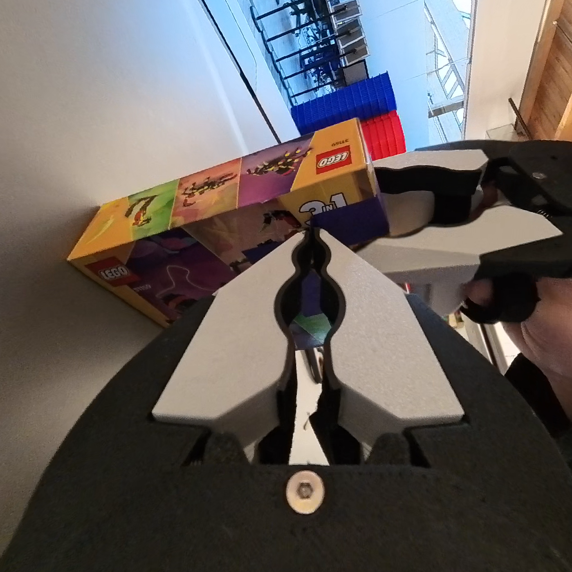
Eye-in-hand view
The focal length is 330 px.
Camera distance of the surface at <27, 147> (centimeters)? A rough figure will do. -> Its depth is about 17 cm.
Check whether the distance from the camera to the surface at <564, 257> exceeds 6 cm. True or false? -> true
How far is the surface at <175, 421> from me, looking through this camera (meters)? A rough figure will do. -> The camera is 0.07 m from the surface at <175, 421>.
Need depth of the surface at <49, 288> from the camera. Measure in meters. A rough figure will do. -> Approximately 0.17 m.
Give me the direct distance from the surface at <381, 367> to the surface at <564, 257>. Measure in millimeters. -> I'd say 106 mm.
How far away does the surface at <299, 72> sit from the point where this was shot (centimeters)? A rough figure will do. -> About 422 cm from the camera.
